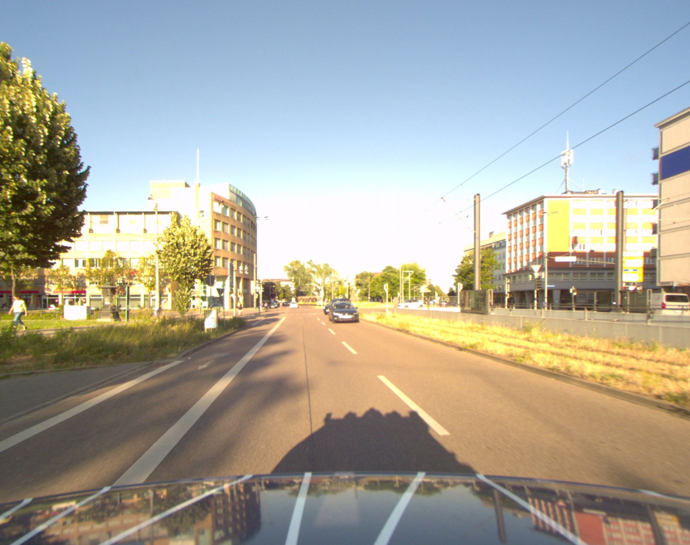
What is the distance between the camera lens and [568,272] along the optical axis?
72708mm

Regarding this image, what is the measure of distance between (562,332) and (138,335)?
50.1ft

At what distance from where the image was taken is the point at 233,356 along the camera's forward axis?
10.1 metres

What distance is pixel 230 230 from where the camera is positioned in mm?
67345

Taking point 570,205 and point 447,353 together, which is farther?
point 570,205

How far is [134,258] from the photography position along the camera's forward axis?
209 feet

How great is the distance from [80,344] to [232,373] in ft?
17.0

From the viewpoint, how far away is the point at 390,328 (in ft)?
57.7

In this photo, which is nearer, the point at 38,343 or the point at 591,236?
the point at 38,343

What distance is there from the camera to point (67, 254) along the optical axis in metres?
8.72

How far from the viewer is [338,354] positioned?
1014 cm

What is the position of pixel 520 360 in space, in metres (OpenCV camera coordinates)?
(3.96, 2.07, 8.04)

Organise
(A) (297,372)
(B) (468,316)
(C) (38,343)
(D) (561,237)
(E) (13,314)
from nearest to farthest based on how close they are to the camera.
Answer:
(A) (297,372) < (C) (38,343) < (E) (13,314) < (B) (468,316) < (D) (561,237)

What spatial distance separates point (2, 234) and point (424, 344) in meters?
13.3

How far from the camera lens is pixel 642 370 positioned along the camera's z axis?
7591mm

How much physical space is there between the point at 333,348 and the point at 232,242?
61983mm

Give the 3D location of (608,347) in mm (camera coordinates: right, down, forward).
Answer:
(7300, 2172, 10142)

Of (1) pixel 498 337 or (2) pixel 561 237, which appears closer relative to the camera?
(1) pixel 498 337

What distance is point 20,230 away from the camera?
23.4 feet

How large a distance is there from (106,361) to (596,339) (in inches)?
578

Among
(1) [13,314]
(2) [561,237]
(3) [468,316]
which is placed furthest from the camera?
(2) [561,237]

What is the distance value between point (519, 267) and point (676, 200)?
135ft

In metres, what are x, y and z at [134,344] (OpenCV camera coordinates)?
(-6.78, 2.30, 9.87)
